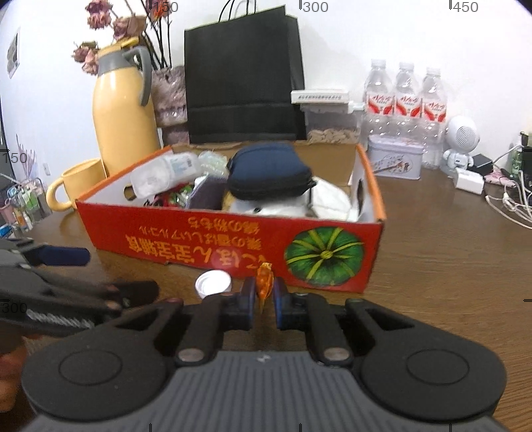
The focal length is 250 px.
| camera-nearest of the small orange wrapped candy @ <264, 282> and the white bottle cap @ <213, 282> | the small orange wrapped candy |
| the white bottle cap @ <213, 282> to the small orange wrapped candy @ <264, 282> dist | 93 millimeters |
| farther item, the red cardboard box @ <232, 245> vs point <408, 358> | the red cardboard box @ <232, 245> |
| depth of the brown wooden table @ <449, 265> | 201 millimeters |
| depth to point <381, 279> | 202 millimeters |
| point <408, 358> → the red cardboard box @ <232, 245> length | 160 millimeters |
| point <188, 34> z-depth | 416 millimeters |
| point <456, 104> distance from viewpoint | 386 millimeters |
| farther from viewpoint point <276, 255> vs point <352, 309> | point <276, 255> |
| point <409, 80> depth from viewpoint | 389 millimeters |
